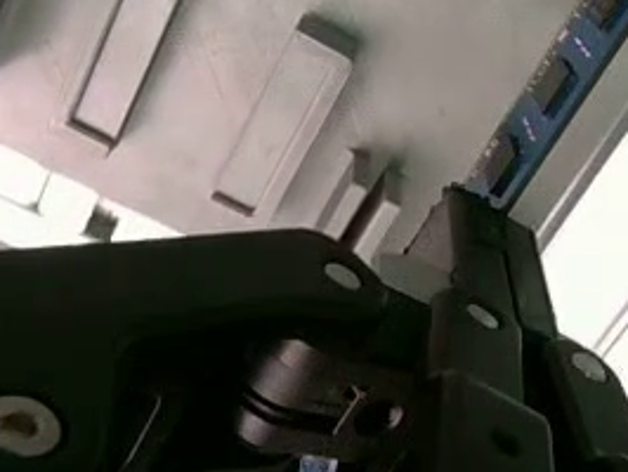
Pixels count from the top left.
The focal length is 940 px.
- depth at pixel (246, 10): 0.257 metres
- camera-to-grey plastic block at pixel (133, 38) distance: 0.255 metres
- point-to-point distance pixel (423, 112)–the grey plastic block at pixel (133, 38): 0.080 metres
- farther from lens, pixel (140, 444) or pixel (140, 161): pixel (140, 161)
